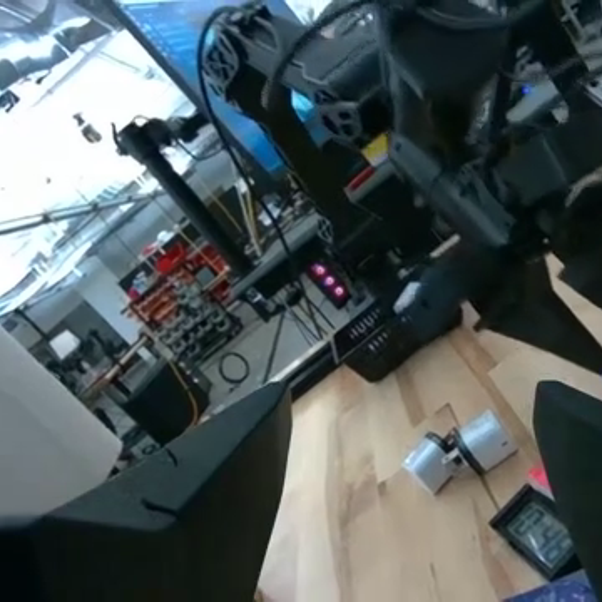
> Would the jaws have to travel up or down in the wrist-cam image to be aimed directly at the small black display near (525, 524)?
Down.
> In the approach direction, what's the distance between the fingertips and the small black display near (525, 524)? In cm, please.
Roughly 14.8 cm.
> How big is the sideways gap from the hand to the small black display near (525, 524), and which way? In cm, please.
Right: 8.0 cm.
